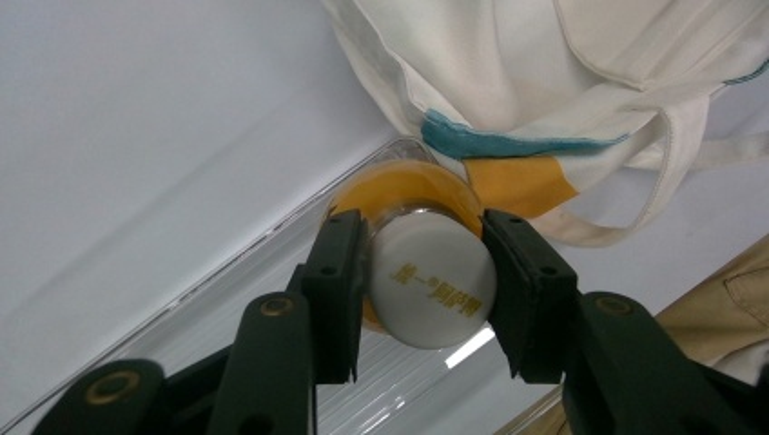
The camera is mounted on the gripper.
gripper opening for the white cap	2.9 centimetres.
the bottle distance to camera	9.0 centimetres.
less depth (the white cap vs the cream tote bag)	The white cap.
